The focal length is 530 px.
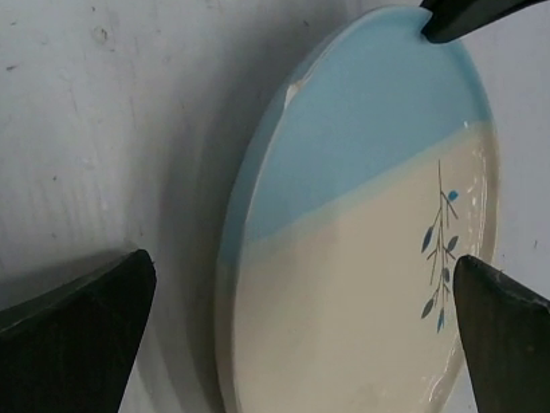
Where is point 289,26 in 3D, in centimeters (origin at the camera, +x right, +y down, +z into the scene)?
(0.6, -7.0, 20.5)

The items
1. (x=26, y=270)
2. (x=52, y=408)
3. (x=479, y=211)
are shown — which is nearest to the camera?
(x=52, y=408)

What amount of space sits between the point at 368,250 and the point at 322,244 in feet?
0.106

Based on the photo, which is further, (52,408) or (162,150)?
(162,150)

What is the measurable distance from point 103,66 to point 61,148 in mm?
26

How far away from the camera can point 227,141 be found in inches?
7.13

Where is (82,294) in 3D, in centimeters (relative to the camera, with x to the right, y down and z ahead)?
(-4.0, 1.8, 11.3)

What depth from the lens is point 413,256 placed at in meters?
0.250

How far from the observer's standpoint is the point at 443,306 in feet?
0.907

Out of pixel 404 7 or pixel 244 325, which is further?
pixel 404 7

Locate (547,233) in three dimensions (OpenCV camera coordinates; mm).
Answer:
(272, 27, 501)

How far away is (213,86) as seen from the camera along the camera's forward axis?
17.6 centimetres

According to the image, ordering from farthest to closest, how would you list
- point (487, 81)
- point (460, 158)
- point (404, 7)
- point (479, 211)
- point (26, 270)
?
point (487, 81) > point (479, 211) > point (460, 158) > point (404, 7) > point (26, 270)

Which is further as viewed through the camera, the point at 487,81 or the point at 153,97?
the point at 487,81

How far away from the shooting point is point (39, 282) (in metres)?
0.135

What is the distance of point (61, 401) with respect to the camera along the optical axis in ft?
0.341

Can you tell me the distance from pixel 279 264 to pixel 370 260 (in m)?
0.059

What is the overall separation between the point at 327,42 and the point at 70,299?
0.381 ft

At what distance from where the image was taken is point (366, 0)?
0.814 feet

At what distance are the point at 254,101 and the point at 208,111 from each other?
0.073 ft

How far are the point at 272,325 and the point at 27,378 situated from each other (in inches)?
3.80

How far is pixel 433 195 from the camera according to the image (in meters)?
0.258

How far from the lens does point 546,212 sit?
0.496 metres
